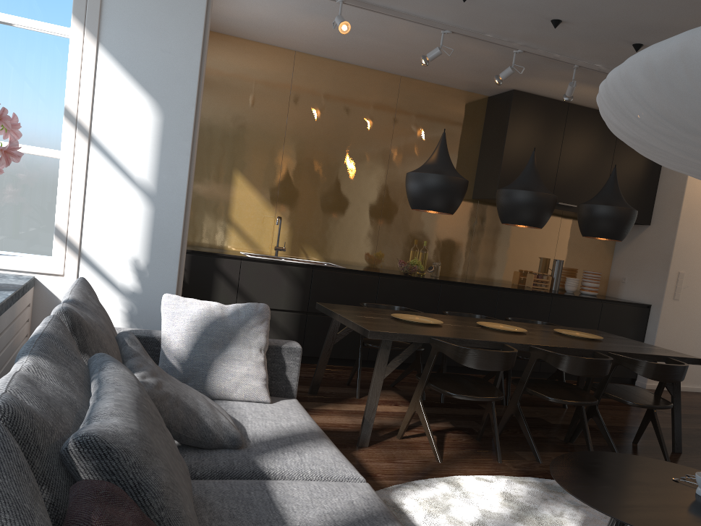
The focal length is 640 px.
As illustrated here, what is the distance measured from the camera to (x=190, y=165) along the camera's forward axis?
128 inches

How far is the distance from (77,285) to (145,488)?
151 cm

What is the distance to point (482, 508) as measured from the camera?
9.59ft

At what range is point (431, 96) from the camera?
6557mm

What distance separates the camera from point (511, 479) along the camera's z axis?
11.1ft

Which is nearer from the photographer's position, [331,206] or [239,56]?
[239,56]

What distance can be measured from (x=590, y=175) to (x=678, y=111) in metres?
5.72

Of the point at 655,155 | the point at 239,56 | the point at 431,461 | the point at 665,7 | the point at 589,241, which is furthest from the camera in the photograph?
the point at 589,241

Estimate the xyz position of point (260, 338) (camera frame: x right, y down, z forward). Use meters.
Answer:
(-0.39, 0.33, 2.79)

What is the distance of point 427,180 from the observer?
13.3 feet

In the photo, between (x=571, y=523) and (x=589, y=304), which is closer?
(x=571, y=523)

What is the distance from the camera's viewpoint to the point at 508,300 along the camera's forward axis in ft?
20.5

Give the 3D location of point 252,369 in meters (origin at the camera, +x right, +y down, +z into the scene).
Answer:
(-0.42, 0.45, 2.69)

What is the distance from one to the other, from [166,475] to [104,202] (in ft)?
6.94

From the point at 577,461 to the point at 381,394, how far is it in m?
2.63

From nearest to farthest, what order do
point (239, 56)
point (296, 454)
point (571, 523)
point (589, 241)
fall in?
point (296, 454)
point (571, 523)
point (239, 56)
point (589, 241)

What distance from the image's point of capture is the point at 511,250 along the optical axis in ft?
23.1

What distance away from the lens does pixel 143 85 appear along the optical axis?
301 cm

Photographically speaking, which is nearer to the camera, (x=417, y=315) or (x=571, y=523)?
(x=571, y=523)

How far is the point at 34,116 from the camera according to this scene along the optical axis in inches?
760

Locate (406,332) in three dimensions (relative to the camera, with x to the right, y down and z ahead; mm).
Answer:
(327, 403, 3694)

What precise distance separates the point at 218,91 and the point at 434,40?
6.51 feet

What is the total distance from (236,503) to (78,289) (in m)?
1.11
